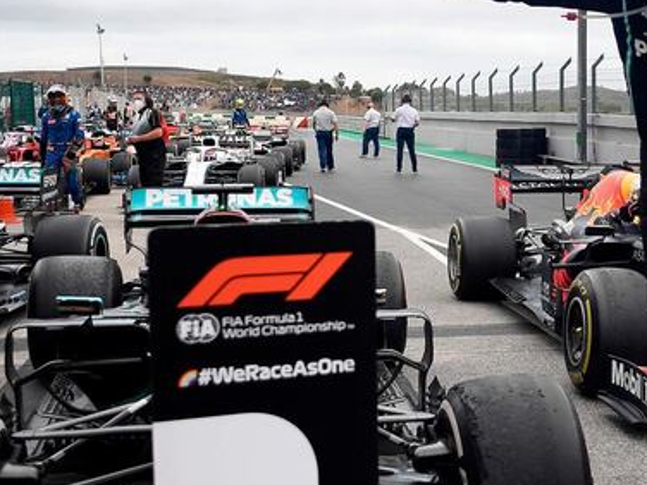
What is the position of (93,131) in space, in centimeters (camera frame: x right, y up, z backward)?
(-569, 277, -2778)

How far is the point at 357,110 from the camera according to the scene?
7560 cm

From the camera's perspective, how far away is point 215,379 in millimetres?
2100

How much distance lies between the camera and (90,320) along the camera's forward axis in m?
4.15

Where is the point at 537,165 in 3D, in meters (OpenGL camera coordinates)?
(1.97, 0.70, -9.96)

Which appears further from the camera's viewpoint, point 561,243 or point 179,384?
point 561,243

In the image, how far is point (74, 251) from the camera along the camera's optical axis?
831 cm

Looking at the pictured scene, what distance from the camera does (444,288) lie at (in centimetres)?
964

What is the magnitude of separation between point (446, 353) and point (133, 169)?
13.0 m

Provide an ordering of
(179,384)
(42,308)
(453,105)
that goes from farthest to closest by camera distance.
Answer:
(453,105)
(42,308)
(179,384)

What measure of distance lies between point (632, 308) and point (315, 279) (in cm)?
380

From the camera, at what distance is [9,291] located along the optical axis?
28.7ft

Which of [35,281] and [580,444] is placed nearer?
[580,444]

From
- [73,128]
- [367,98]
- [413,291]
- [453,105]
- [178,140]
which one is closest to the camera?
[413,291]

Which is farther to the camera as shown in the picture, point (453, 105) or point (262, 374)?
point (453, 105)

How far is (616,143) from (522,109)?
7949 mm

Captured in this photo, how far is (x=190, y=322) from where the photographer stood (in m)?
2.09

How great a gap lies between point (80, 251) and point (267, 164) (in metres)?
8.70

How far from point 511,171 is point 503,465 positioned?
6.41m

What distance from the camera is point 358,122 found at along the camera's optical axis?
63.7 m

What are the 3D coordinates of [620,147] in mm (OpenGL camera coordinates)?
(6199, 1996, -22499)

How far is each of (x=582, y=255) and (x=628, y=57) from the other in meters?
3.62

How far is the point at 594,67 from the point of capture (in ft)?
71.5
